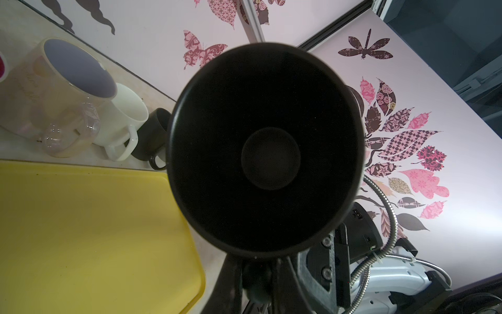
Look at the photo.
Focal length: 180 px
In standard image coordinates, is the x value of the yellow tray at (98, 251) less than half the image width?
yes
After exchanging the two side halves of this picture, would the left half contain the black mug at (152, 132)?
no
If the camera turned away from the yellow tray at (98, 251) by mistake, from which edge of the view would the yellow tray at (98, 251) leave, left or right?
left
